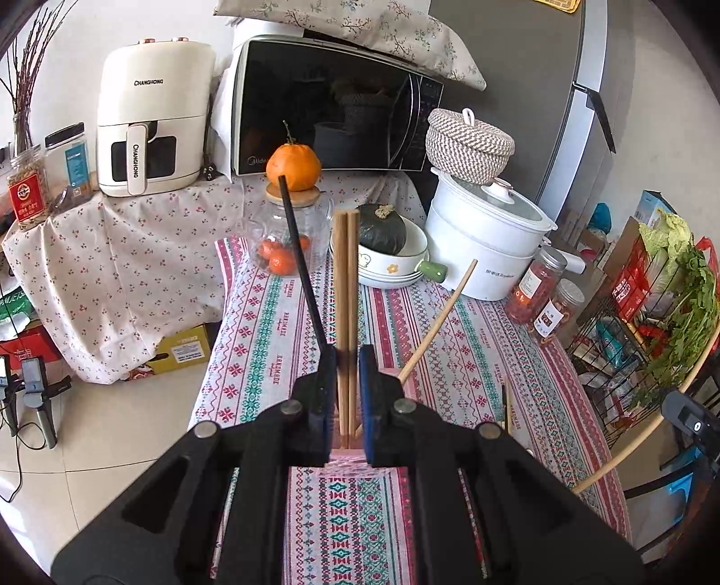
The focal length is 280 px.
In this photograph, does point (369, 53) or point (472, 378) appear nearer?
point (472, 378)

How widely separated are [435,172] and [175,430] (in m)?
0.737

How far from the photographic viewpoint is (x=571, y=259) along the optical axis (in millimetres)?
477

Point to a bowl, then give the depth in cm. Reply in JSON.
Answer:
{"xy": [396, 266], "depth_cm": 39.9}

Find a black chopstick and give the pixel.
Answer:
[302, 257]

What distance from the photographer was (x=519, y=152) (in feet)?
1.786

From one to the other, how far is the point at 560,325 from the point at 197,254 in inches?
27.19

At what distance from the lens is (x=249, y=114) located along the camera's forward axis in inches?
14.17

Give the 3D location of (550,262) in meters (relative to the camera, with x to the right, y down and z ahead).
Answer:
(0.326, -0.034, 0.358)

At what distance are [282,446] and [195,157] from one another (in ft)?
1.731

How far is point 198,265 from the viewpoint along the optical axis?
522 mm

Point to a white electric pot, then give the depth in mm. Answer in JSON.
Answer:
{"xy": [486, 243], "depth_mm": 385}

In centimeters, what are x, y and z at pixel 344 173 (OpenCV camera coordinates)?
(-0.7, -24.1, 57.6)

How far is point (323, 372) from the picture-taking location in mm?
95

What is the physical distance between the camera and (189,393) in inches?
20.74

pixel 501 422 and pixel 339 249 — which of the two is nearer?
pixel 339 249

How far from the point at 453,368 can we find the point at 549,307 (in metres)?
0.210

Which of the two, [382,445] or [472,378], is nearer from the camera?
[382,445]

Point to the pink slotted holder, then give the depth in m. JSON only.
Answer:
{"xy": [347, 455], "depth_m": 0.153}

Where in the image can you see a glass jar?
(283, 239)

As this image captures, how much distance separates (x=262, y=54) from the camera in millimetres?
297

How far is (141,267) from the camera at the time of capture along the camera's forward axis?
438mm
